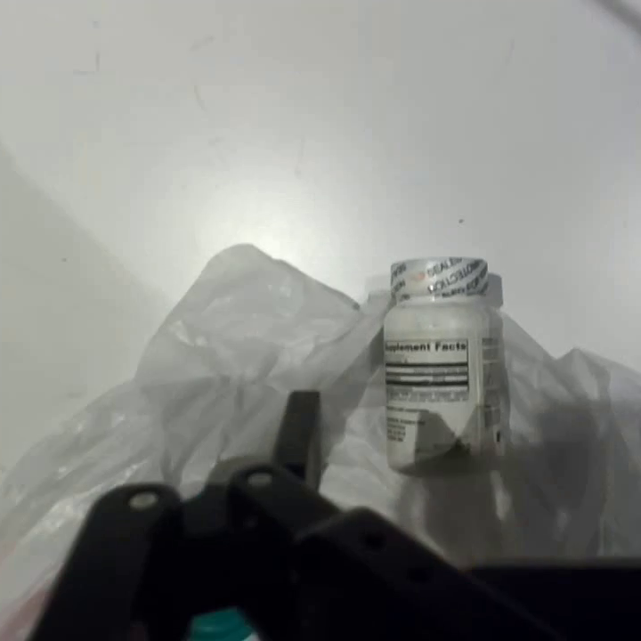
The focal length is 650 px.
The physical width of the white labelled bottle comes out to 4.7cm.
